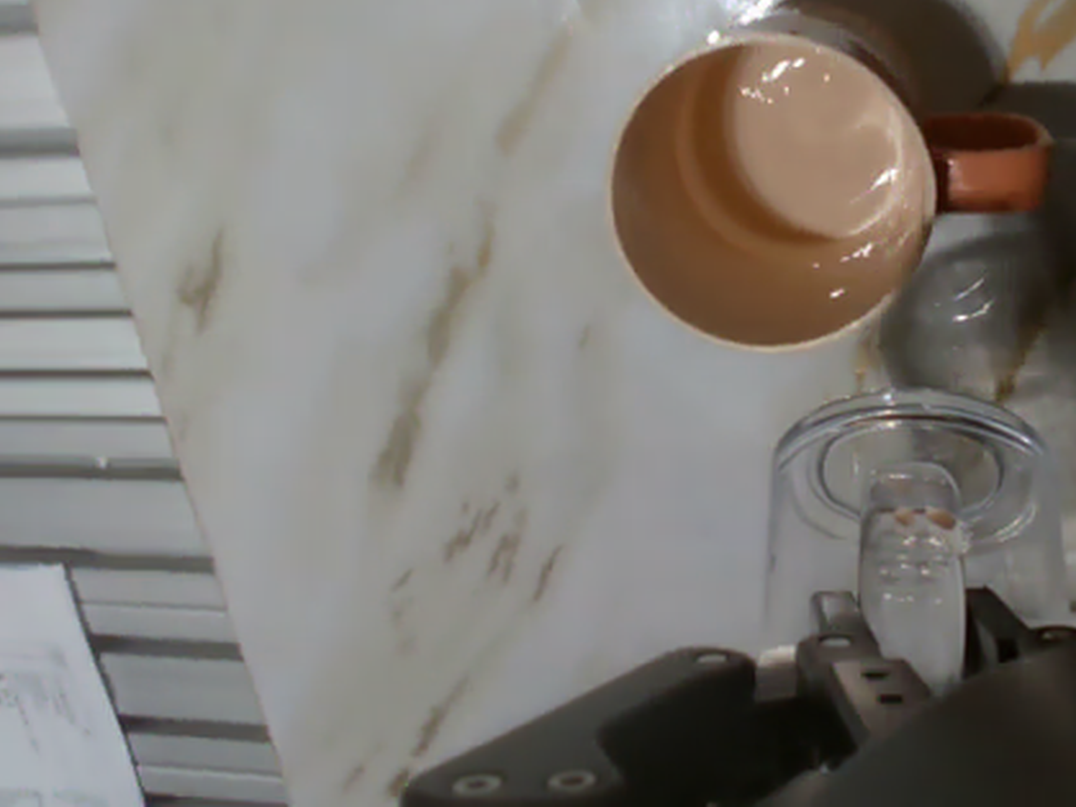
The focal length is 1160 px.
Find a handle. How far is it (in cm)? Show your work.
Position in the image: (989, 147)
Endpoints: (933, 163), (1049, 163)
Apparent span = 1049 − 933 = 116 px
Real span ≈ 3.1 cm
Distance = focal length × real span / apparent span = 1160 × 3.1 / 116 = 31.0 cm
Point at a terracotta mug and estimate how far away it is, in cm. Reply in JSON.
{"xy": [784, 178], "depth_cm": 38.2}
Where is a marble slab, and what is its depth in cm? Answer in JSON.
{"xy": [355, 57], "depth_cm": 40.6}
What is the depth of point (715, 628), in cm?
46.3
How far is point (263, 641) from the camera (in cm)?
51.3
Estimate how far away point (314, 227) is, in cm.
43.4
